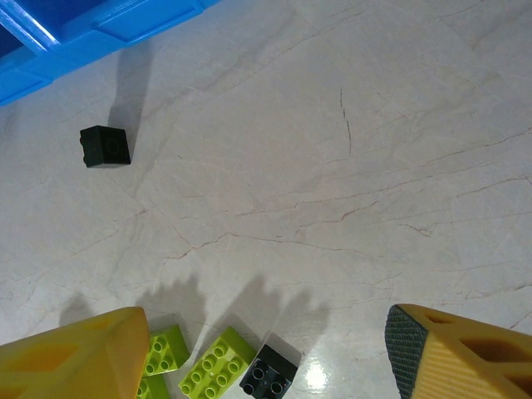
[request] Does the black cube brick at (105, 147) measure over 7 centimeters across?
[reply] No.
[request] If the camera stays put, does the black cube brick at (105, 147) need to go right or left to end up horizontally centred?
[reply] Right.
